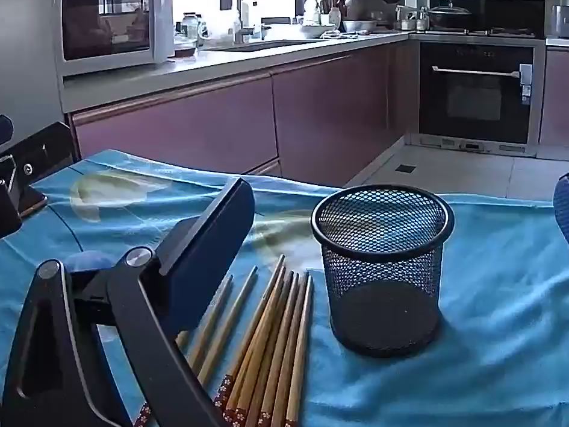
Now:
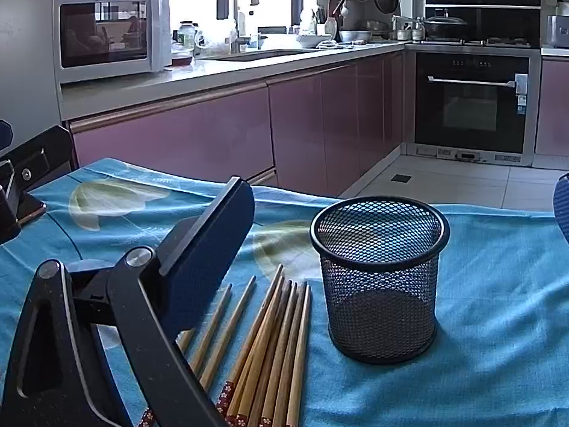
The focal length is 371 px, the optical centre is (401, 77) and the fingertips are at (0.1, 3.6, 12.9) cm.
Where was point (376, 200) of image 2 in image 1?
[379, 189]
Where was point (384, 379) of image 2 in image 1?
[386, 372]
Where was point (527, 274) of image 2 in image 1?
[532, 264]
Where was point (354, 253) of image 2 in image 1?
[357, 242]
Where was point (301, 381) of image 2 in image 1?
[301, 374]
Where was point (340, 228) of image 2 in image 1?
[342, 218]
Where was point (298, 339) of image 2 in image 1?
[299, 332]
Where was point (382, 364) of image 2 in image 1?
[385, 357]
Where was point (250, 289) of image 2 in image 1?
[251, 280]
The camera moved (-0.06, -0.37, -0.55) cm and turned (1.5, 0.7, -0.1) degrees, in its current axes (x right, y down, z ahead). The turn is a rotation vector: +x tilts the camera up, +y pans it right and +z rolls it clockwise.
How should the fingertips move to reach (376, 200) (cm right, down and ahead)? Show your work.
Same point in image 1: (379, 189)
Lens distortion: small
With the camera's turn undone = (379, 189) rotated by (-1.5, -0.7, 0.1) degrees = (374, 200)
Parallax in x = 374 − 376 = -2 px, too small to triangulate
Estimated depth ≈ 25.9 cm
Right of the camera ≈ -1.8 cm
Down from the camera ≈ 9.0 cm
Offset = (right, down, depth) − fingertips = (-1.8, 9.0, 25.9) − (0.1, 3.6, 12.9) = (-1.9, 5.4, 13.0) cm
Between the fingers? no
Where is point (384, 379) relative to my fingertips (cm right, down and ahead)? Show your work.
Same point in image 1: (386, 372)
Lens distortion: too large to triangulate
Estimated depth ≈ 18.4 cm
Right of the camera ≈ -1.1 cm
Down from the camera ≈ 19.9 cm
Offset = (right, down, depth) − fingertips = (-1.1, 19.9, 18.4) − (0.1, 3.6, 12.9) = (-1.2, 16.3, 5.5) cm
Between the fingers? no
